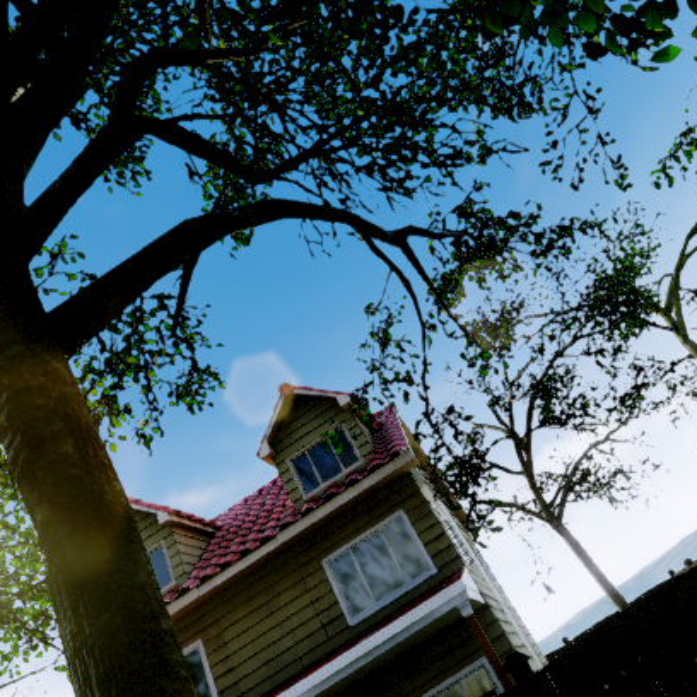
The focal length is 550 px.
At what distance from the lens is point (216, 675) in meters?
11.0

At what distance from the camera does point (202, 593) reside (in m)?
11.4

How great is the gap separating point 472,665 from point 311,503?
168 inches

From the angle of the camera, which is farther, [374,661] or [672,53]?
[374,661]

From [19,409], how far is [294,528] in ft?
29.2

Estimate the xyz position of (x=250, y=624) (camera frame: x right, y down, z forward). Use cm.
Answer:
(-200, 566, 1123)

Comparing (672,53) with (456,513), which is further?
(456,513)

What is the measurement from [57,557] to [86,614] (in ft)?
1.18

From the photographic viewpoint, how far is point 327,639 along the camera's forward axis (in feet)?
34.8

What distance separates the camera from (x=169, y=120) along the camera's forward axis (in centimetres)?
464

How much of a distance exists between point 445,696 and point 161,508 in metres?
7.39

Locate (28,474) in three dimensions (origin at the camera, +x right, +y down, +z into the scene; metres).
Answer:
(-1.77, 0.70, 3.08)

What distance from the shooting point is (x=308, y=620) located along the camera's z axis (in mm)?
10874

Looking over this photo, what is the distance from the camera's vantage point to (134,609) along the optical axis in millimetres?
2995

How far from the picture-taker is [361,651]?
8.41 metres

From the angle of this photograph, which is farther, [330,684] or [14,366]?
[330,684]

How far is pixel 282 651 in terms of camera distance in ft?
35.4

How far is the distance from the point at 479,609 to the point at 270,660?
13.9 ft

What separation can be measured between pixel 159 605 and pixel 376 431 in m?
11.3

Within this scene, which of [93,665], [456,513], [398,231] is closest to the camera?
[93,665]

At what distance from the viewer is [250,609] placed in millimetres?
11372

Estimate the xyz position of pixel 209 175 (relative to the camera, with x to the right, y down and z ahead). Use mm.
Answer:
(-2778, -3472, 11070)

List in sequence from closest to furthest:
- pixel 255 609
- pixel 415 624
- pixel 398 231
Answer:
pixel 415 624, pixel 398 231, pixel 255 609
